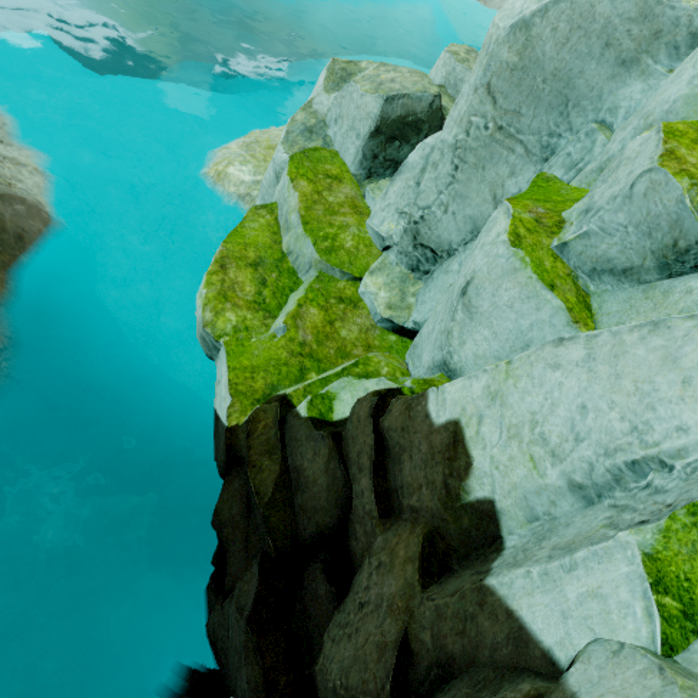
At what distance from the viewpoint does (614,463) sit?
2.40 m

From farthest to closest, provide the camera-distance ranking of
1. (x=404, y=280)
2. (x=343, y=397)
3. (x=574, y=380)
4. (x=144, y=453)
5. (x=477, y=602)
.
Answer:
(x=144, y=453)
(x=404, y=280)
(x=343, y=397)
(x=574, y=380)
(x=477, y=602)

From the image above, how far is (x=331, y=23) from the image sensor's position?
96.3 ft

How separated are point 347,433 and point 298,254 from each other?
4686mm

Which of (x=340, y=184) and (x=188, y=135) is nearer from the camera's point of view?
(x=340, y=184)

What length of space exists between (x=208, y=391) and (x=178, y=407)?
728mm

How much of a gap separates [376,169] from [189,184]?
6109 mm

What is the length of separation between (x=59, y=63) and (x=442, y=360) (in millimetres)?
16109

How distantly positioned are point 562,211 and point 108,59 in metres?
32.2

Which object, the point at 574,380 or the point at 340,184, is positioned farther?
the point at 340,184

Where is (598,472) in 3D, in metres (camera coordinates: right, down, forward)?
(1.32, 0.66, 2.49)

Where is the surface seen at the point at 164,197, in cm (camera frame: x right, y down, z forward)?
(-517, -423, 1262)

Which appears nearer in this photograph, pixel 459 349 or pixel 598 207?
pixel 598 207

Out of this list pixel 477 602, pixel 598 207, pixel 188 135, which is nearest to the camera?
pixel 477 602

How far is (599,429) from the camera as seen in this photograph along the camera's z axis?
2.55 m

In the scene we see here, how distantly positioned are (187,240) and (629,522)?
475 inches

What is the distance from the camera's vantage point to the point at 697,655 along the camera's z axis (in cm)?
167

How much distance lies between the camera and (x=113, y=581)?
7.60m

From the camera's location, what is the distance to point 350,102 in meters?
9.51

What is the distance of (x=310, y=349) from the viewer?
7.37 meters

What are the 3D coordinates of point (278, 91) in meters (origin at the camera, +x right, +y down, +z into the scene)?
(-2.87, -10.41, 18.44)

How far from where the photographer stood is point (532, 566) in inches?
91.3

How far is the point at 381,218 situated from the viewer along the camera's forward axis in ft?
27.4
